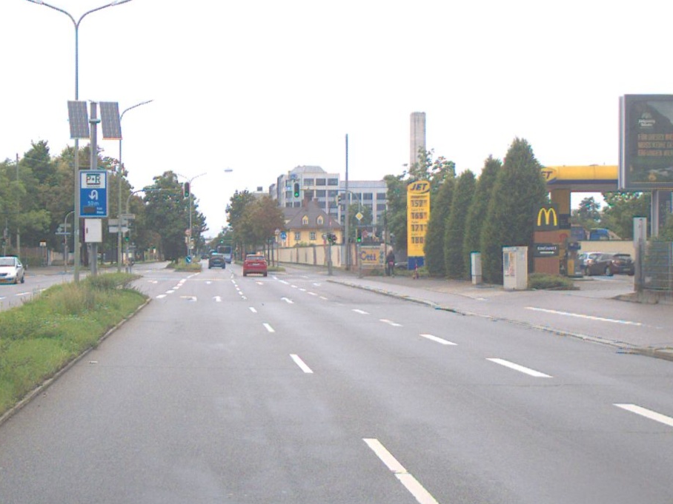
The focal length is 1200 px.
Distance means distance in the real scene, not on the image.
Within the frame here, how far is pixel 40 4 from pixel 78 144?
5189mm

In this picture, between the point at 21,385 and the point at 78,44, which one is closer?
the point at 21,385

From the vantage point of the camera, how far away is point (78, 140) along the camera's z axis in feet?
128

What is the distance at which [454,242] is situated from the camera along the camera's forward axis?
64148 mm

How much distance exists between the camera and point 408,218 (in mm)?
78528

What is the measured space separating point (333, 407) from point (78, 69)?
110ft

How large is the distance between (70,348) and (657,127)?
2538cm

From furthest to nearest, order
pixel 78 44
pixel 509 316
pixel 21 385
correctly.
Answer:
pixel 78 44, pixel 509 316, pixel 21 385

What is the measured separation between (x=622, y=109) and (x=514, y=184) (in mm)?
15592

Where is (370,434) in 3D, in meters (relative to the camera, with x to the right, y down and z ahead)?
(0.30, 1.53, 10.61)

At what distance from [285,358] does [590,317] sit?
15.3 m

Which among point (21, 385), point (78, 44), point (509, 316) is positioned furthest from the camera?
point (78, 44)

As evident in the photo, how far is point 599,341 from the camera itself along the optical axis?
81.8 feet

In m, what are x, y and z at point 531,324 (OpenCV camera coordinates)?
(4.84, 1.73, 30.67)

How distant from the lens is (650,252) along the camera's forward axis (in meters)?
35.6

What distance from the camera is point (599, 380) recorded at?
54.5 ft

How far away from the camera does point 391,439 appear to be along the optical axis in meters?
10.4

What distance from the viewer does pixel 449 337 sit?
1002 inches

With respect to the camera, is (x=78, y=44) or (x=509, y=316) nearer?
(x=509, y=316)

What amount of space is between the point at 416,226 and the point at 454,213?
14105 mm

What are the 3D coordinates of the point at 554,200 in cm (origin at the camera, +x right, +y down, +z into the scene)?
(961, -217, 5465)

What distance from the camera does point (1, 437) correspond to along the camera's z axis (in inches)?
386
